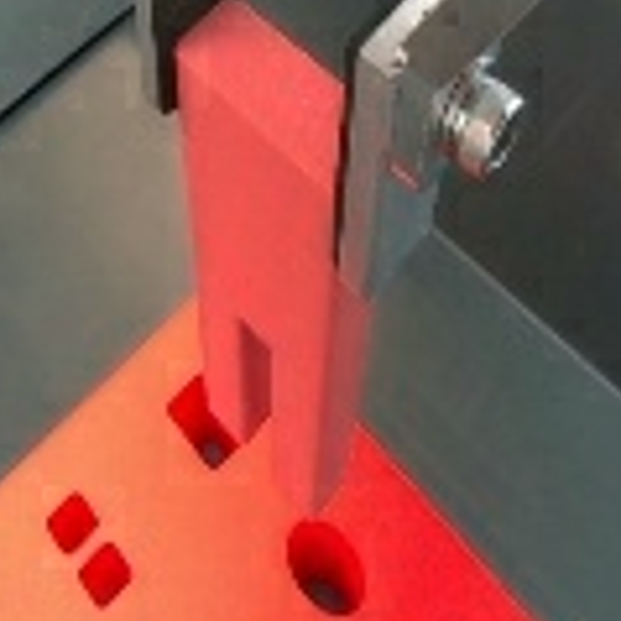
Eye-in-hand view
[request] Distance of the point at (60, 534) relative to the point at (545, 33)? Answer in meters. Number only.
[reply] 0.275
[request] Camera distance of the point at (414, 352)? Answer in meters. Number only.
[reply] 0.450
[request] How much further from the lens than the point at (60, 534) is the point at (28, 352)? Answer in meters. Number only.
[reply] 0.086
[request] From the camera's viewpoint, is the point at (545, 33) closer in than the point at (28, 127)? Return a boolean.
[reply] true
